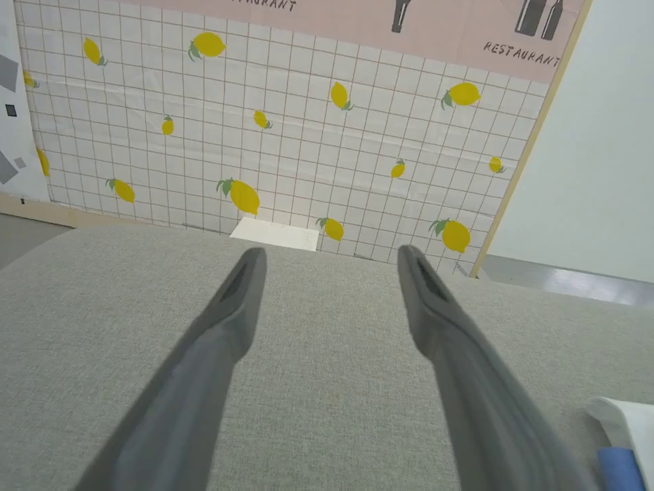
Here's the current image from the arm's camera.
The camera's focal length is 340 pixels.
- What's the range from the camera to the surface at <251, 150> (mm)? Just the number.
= 827
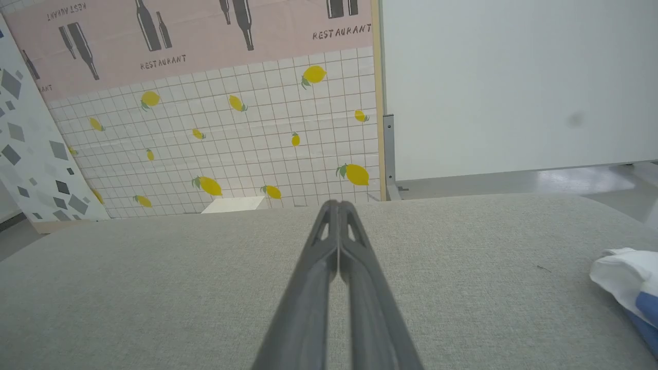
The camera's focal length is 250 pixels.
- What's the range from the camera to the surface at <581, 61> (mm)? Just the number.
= 815
